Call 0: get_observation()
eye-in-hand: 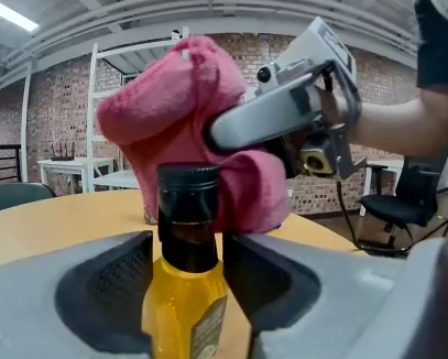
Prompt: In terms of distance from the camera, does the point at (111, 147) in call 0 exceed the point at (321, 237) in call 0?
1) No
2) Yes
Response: 2) Yes

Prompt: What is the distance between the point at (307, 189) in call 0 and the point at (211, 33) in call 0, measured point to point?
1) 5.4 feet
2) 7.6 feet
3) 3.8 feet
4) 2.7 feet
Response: 2) 7.6 feet

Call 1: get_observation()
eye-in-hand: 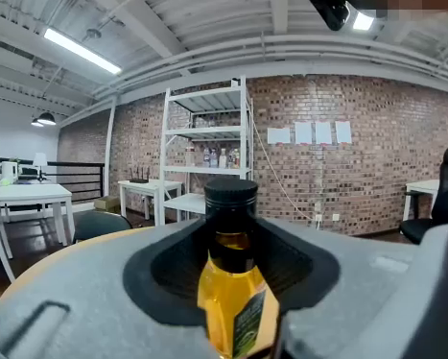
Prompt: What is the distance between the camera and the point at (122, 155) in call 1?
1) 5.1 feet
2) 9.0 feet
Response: 2) 9.0 feet

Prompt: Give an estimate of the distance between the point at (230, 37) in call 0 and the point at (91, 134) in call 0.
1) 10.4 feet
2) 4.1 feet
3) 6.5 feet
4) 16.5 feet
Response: 3) 6.5 feet

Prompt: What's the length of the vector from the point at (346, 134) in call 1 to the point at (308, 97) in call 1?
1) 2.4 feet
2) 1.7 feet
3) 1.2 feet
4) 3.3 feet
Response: 1) 2.4 feet

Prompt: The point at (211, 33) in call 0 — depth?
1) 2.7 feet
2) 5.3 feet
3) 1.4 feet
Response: 2) 5.3 feet

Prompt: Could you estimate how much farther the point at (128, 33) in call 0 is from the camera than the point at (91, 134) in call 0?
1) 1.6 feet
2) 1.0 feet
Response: 2) 1.0 feet

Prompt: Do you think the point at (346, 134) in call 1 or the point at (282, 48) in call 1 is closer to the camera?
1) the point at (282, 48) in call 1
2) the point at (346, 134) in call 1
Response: 1) the point at (282, 48) in call 1

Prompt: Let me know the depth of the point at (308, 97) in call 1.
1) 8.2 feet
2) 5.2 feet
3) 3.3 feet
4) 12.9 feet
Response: 2) 5.2 feet

